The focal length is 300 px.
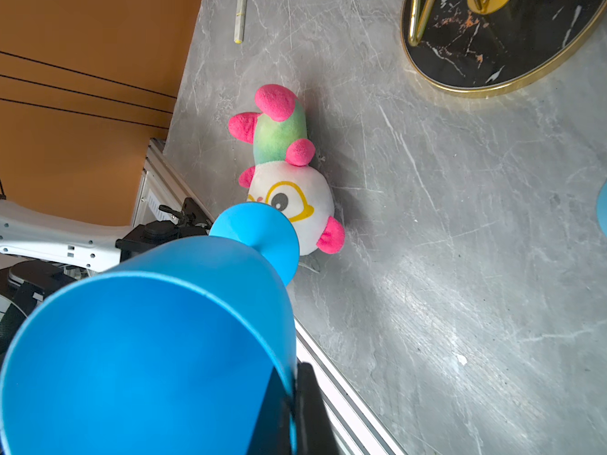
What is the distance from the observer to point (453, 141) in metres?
0.29

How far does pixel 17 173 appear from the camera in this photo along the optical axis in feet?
1.85

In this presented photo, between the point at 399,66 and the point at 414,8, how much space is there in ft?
0.49

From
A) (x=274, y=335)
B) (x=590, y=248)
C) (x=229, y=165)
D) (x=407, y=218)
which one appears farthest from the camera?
(x=229, y=165)

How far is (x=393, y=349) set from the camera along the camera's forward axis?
0.34 meters

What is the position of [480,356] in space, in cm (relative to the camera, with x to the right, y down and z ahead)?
(16.1, 10.9, 29.2)

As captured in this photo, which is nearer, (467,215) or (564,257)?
(564,257)

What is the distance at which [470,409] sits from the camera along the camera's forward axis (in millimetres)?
301

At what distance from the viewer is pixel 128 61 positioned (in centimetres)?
57.2

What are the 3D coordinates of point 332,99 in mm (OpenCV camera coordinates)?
(35, -151, 373)

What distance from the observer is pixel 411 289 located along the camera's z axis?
1.074ft

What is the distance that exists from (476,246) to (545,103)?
0.12m

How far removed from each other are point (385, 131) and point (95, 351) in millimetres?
310

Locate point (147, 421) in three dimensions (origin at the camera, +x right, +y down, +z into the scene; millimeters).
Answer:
(-59, 68, 117)

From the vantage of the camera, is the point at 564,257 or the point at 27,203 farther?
the point at 27,203

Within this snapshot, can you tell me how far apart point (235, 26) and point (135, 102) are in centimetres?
30.3

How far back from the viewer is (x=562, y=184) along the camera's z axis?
244 mm

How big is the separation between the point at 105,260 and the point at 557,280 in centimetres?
51.6

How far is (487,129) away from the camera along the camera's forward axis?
0.892ft

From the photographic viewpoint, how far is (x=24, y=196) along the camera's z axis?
0.59 meters

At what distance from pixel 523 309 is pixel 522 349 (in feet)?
0.10

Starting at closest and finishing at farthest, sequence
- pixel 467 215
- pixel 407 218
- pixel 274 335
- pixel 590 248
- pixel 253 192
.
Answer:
pixel 274 335 < pixel 590 248 < pixel 467 215 < pixel 407 218 < pixel 253 192

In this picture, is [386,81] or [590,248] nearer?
[590,248]
